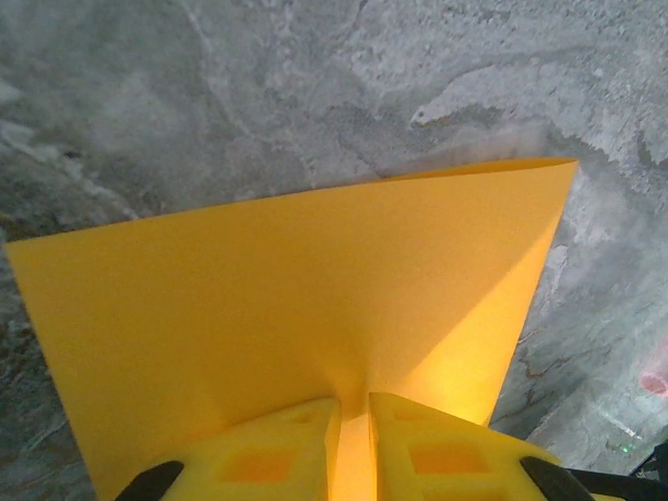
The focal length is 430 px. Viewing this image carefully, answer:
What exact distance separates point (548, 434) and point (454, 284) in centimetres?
12.7

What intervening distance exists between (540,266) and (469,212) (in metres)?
0.04

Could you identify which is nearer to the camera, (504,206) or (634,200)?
(504,206)

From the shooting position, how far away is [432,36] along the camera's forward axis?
2.59 inches

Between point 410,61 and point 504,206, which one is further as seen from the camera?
point 504,206

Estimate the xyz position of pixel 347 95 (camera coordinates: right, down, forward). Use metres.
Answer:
(0.002, -0.023, 0.062)

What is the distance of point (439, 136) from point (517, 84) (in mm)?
20

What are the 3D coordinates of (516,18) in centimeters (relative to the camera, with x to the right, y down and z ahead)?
(3.2, -4.0, 7.3)

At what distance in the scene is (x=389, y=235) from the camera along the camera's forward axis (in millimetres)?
76

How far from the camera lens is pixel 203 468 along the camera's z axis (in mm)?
62

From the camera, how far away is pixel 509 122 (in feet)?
0.27

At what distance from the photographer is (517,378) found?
0.443 feet

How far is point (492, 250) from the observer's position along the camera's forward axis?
0.306 ft

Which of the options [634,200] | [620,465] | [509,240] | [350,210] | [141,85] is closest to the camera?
[141,85]

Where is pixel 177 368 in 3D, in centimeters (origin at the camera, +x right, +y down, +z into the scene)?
(-2.4, 1.8, 6.5)

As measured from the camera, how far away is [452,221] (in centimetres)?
8.3

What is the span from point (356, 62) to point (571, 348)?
0.13m

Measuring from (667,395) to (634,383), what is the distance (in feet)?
0.29

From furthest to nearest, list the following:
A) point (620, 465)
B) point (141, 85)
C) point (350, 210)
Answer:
point (620, 465)
point (350, 210)
point (141, 85)

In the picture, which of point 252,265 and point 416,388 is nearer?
point 252,265

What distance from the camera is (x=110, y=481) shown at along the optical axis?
67 mm

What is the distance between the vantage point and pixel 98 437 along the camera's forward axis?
0.06m
